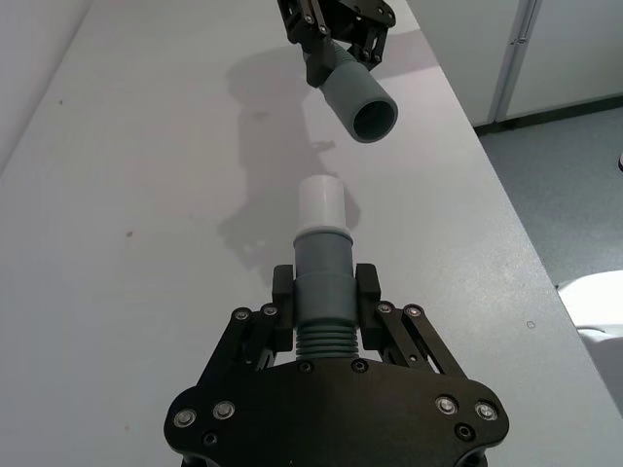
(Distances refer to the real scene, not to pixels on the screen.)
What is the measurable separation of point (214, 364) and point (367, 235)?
0.18 meters

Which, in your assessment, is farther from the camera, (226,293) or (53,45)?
(53,45)

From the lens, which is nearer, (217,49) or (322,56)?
(322,56)

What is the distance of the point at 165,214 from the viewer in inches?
12.58

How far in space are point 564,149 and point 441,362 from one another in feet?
4.51

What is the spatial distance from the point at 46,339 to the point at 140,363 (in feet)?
0.23

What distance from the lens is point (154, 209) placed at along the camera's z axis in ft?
1.06

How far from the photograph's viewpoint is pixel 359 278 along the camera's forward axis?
16.3 centimetres

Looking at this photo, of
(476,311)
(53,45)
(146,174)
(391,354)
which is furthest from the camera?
(53,45)

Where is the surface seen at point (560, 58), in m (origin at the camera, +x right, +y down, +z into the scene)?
(0.728, -0.514, 1.105)

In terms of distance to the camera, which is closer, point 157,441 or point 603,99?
point 157,441

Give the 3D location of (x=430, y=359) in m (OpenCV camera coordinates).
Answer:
(0.043, 0.045, 0.137)

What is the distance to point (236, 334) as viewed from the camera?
0.14m

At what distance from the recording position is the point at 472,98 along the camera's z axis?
3.850 ft

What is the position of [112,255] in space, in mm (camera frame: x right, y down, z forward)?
(-152, 16, 292)

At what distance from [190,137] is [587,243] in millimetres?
1068

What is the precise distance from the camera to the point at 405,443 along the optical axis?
0.308ft

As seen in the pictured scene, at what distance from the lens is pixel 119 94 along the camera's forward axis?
0.45 meters

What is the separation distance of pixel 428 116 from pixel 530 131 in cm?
113.5

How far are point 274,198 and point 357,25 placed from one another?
14.4 centimetres

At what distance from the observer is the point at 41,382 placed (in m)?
0.23

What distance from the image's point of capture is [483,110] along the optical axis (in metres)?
1.21

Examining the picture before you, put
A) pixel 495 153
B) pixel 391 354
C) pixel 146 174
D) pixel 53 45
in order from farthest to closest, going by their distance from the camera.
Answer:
1. pixel 495 153
2. pixel 53 45
3. pixel 146 174
4. pixel 391 354
